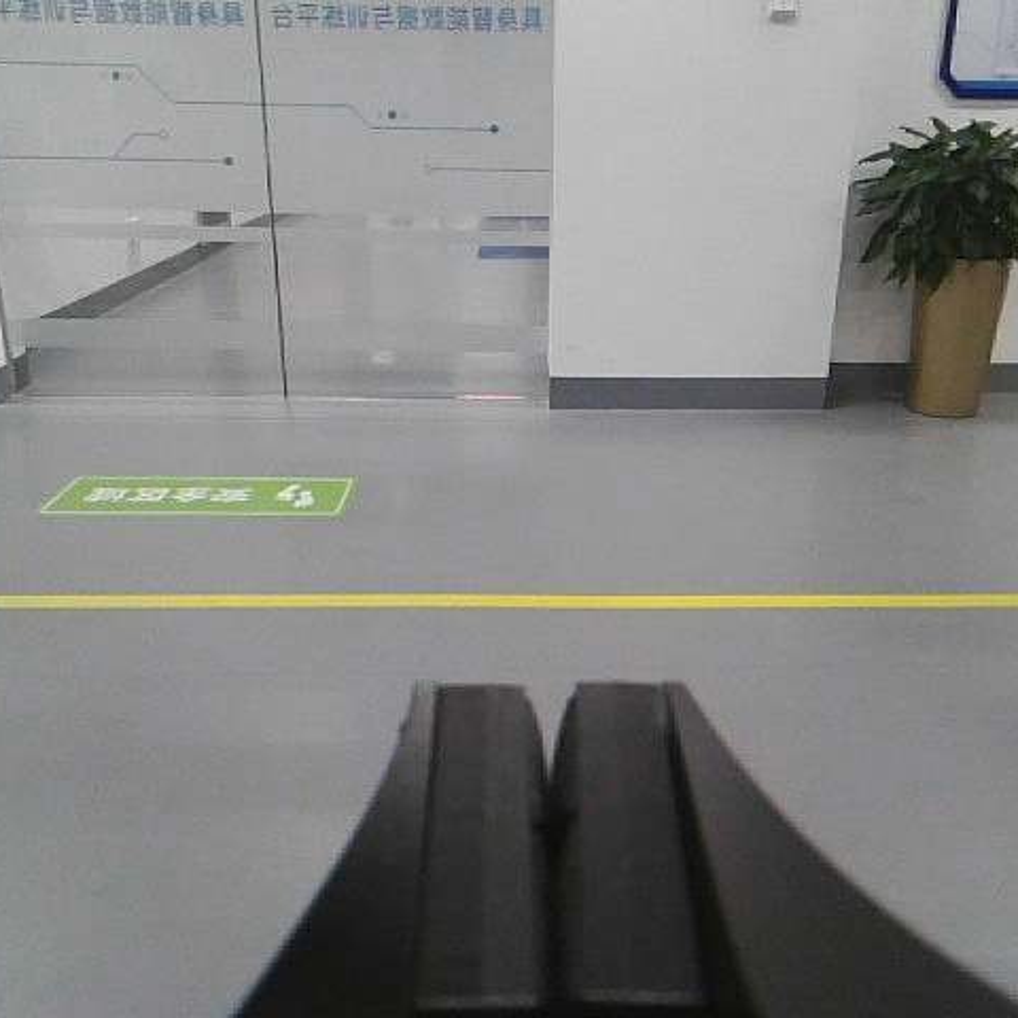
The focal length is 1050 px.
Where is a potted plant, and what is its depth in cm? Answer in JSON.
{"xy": [961, 257], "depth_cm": 329.9}
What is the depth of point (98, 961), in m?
1.284
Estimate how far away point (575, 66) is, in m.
3.201
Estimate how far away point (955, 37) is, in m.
3.403
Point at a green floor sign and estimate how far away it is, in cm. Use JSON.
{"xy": [200, 493], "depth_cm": 273.9}
